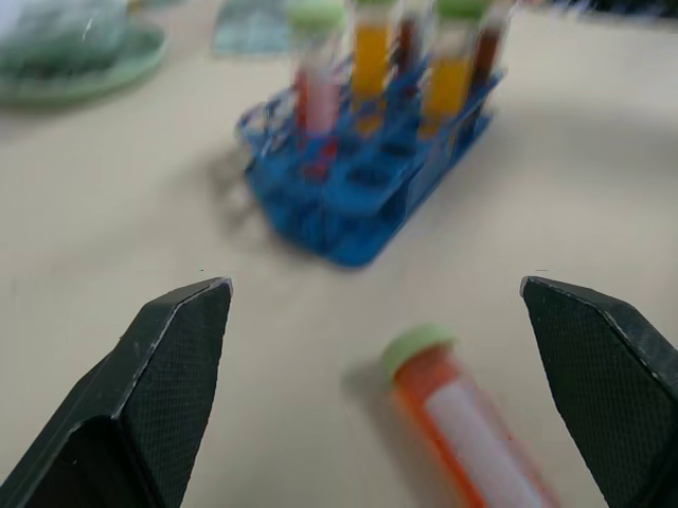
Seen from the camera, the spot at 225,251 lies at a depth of 25.8 cm.
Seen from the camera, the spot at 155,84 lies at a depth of 43.9 cm.
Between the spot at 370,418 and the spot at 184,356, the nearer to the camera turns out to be the spot at 184,356.
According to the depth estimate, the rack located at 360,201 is 22.7 cm from the camera.
